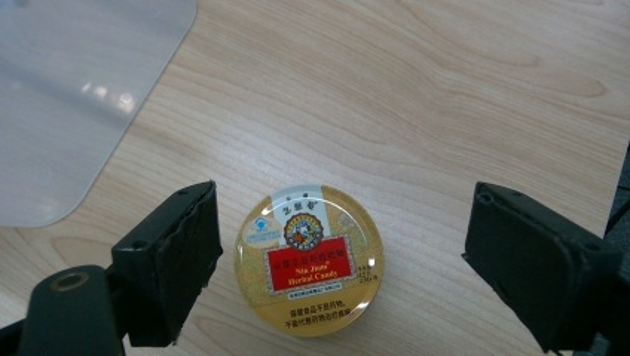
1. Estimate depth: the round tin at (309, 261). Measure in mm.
Approx. 145mm.
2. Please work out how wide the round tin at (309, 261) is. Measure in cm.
Approx. 7cm.
